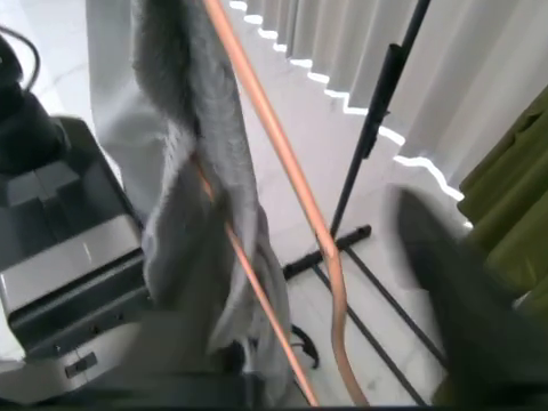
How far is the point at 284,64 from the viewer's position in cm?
202.5

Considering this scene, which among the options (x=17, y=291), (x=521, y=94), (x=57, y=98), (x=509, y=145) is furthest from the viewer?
(x=57, y=98)

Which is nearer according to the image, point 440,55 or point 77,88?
point 440,55

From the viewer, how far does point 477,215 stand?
2.627 feet

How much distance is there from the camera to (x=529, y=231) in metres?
0.572

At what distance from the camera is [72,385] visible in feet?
1.092

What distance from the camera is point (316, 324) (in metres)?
1.110

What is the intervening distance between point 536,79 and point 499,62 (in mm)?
134

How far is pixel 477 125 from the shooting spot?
1344 mm

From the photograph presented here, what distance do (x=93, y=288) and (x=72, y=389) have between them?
0.096 meters

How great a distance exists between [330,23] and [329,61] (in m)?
0.179

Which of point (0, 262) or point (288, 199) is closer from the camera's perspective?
point (0, 262)

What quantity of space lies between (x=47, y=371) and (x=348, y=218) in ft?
3.861

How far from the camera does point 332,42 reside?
1793mm

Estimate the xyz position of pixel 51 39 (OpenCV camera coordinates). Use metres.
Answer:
(-1.089, -0.817, 1.814)

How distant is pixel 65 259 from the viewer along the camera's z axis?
1.276 feet

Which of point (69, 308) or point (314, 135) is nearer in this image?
point (69, 308)

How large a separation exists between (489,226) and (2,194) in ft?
2.635

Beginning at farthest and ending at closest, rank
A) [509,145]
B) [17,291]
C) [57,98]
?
[57,98]
[509,145]
[17,291]

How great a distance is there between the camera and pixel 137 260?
15.70 inches

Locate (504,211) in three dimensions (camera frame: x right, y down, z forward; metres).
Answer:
(0.438, 0.012, 0.679)

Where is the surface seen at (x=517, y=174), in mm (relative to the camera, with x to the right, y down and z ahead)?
(469, -61, 683)

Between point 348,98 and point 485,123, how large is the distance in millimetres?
704
